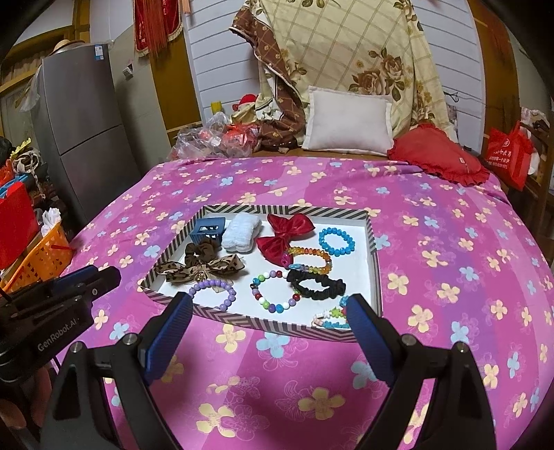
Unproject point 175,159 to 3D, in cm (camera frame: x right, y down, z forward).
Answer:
(-46.9, -39.4, 96.0)

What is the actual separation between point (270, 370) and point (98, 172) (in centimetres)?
143.7

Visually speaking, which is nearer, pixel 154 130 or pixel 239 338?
pixel 239 338

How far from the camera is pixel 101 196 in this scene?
1.041m

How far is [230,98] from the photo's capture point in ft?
3.455

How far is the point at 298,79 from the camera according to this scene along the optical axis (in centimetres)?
81.3

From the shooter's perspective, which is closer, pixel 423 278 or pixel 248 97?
pixel 423 278

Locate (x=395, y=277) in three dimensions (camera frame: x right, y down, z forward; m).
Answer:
(0.188, 0.059, 0.266)

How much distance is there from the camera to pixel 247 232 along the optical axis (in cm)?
33.9

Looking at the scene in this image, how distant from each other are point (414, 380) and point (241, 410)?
0.194 metres

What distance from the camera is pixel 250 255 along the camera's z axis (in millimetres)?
348

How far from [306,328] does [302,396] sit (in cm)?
7.6

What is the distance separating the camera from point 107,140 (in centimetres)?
98.3

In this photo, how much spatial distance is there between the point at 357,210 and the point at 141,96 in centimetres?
177.0

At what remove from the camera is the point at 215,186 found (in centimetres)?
60.4

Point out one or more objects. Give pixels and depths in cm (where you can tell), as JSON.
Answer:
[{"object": "purple bracelet", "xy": [213, 294]}, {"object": "black scrunchie", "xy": [317, 285], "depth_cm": 28.2}, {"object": "leopard bow", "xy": [200, 268], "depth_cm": 31.3}, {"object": "red bow", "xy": [284, 233], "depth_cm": 35.0}, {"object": "striped-rim tray", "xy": [277, 327], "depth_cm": 21.9}]

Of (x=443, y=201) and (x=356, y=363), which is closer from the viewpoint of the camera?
(x=356, y=363)

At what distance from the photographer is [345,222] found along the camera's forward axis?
1.198ft
